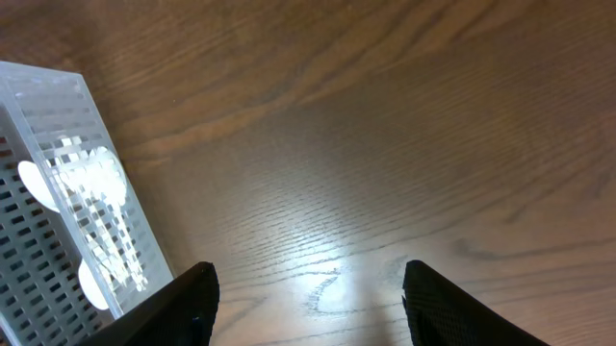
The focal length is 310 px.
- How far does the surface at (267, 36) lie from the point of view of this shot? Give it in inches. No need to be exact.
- 11 in
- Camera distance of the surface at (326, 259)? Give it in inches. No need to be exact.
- 13 in
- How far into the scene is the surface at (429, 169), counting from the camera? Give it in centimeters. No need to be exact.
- 29 cm
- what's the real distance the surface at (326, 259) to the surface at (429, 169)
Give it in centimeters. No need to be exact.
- 14 cm
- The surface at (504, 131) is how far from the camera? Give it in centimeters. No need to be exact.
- 28 cm
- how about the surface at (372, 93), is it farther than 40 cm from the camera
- no
